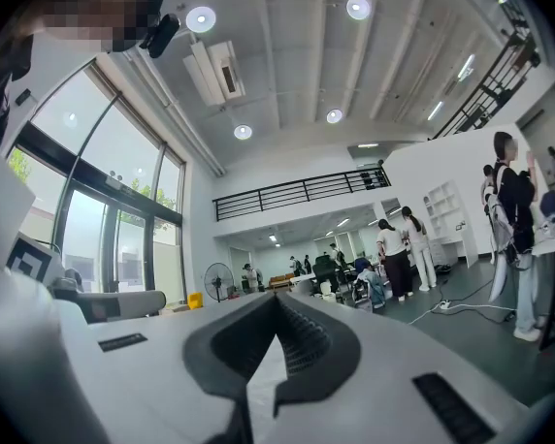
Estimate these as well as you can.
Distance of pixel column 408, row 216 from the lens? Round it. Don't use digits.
Two hundred nine centimetres
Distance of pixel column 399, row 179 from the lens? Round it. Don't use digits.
Three hundred fifty-nine centimetres
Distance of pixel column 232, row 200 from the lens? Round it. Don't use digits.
Four hundred sixty-eight centimetres
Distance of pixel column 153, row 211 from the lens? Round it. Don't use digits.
Two hundred thirty-eight centimetres
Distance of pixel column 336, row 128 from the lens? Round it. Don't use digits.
Four hundred ninety centimetres
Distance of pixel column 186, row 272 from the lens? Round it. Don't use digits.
Two hundred eighty-six centimetres
